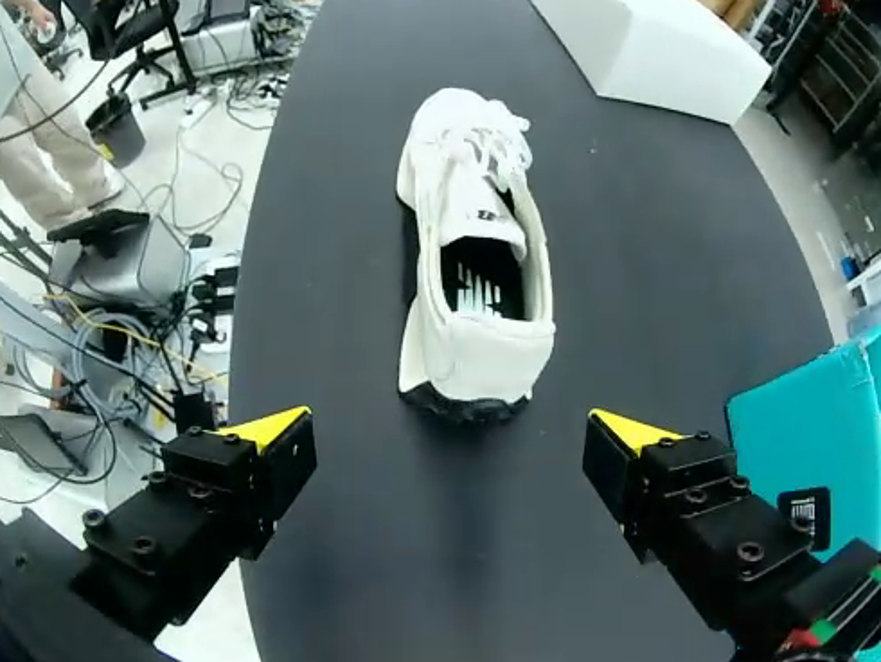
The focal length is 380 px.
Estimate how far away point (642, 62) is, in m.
0.389
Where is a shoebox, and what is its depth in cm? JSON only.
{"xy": [648, 45], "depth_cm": 36.4}
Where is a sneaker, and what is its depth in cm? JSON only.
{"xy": [479, 324], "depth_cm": 17.4}
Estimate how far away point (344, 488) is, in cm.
21.8
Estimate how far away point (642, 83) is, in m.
0.423
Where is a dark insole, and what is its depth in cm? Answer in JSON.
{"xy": [479, 267], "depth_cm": 25.9}
